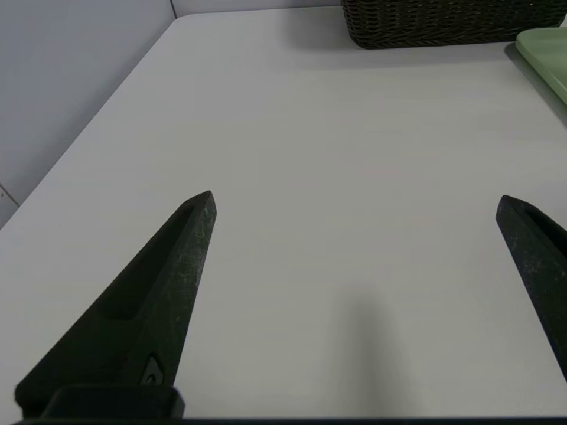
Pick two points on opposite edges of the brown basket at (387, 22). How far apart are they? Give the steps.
Physical size: about 23.5 cm
Opposite edges: (347, 24), (559, 24)
Size in the image = 559 - 347 = 212 px
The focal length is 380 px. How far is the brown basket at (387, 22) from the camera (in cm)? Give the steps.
Distance from the camera = focal length * physical size / size in the image = 380 * 23.5 / 212 = 42.1 cm
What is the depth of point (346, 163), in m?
0.284
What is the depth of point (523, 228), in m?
0.107
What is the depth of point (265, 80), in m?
0.391
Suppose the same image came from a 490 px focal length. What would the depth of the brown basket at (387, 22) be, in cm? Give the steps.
Distance from the camera = focal length * physical size / size in the image = 490 * 23.5 / 212 = 54.3 cm
